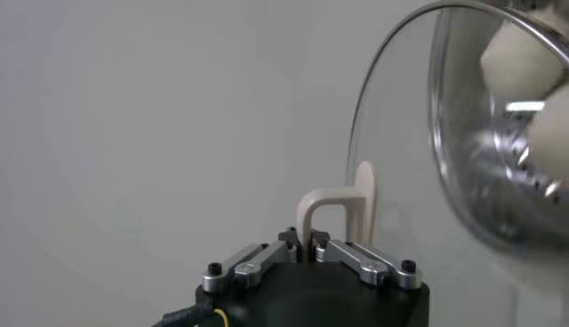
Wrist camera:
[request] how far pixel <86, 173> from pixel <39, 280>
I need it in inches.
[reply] 10.8
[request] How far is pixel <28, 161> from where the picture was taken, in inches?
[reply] 23.7
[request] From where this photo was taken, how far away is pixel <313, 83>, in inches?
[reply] 20.5
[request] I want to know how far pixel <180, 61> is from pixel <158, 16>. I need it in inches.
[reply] 3.6
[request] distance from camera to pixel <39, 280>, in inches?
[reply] 25.0
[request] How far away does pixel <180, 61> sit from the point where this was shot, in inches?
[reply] 21.4
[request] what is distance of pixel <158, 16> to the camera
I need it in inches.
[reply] 21.1
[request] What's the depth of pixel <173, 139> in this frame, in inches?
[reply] 22.2
